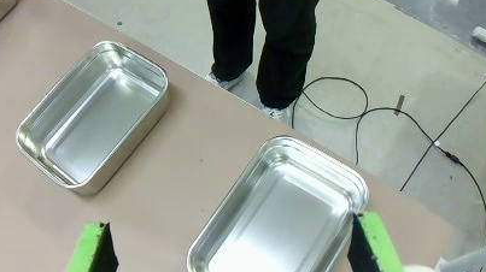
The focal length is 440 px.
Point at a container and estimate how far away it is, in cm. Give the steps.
Location: (269, 247)
Endpoints: (226, 195), (331, 265)
Apparent span = √((331 - 226)² + (265 - 195)²) = 126 px
Physical span ≈ 13.3 cm
Distance from the camera = focal length × physical span / apparent span = 440 × 13.3 / 126 = 46.4 cm
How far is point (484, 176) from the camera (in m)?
1.329
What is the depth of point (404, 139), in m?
1.444
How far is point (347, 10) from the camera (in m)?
1.738
